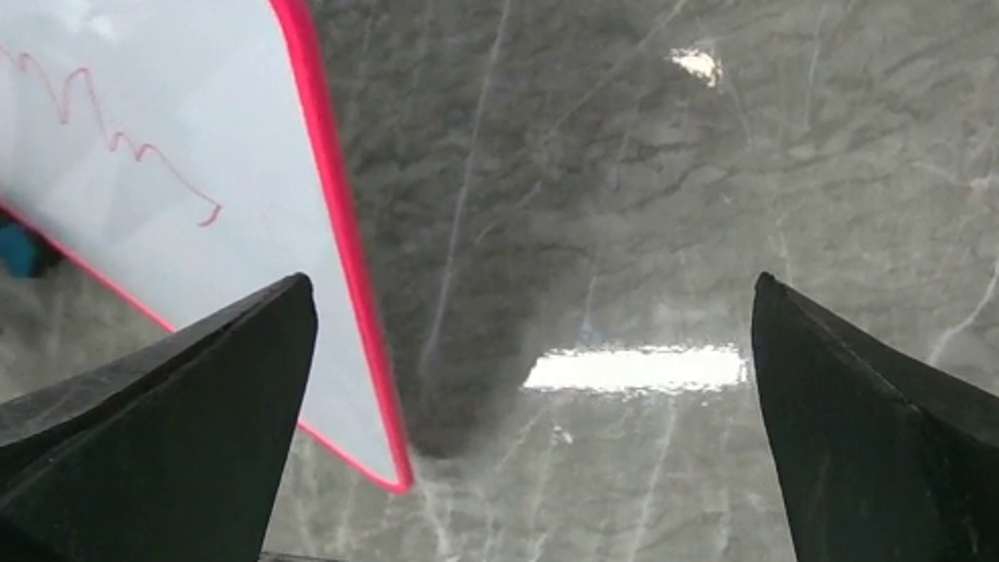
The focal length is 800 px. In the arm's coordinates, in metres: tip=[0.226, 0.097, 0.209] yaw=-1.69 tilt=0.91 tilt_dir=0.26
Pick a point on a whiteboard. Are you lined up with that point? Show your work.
Whiteboard: at (106, 55)
Going straight down, the gripper lands at: (759, 219)
Error right in the picture: about -0.165 m
Error up in the picture: about 0.058 m
Picture right, in the arm's axes = (cos(yaw), sin(yaw)) = (cos(-1.69), sin(-1.69)) = (-0.119, -0.993)
Picture up, in the arm's axes = (-sin(yaw), cos(yaw)) = (0.993, -0.119)
Move = error right * picture right + error up * picture up = -0.165 * (-0.119, -0.993) + 0.058 * (0.993, -0.119) = (0.077, 0.157) m
Goal = tip + move = (0.226, 0.097) + (0.077, 0.157) = (0.303, 0.254) m
Distance to move = sqrt(0.077^2 + 0.157^2) = 0.175 m
Lined up (within 0.02 m)? 0.175 >= 0.02, so no
